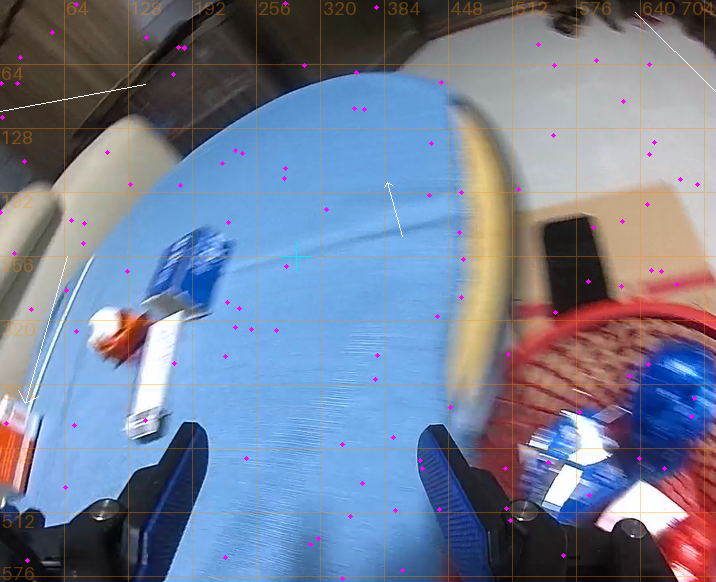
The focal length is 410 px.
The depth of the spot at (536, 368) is 0.247 metres.
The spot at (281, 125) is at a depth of 0.573 metres.
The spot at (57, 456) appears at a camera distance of 0.370 metres.
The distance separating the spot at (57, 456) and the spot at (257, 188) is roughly 0.421 metres.
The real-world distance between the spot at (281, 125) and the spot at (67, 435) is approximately 0.528 metres.
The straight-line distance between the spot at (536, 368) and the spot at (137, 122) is 1.160 metres.
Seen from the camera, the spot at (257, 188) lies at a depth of 0.470 metres.
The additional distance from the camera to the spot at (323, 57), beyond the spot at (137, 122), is 0.826 metres.
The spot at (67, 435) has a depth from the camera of 0.384 metres.
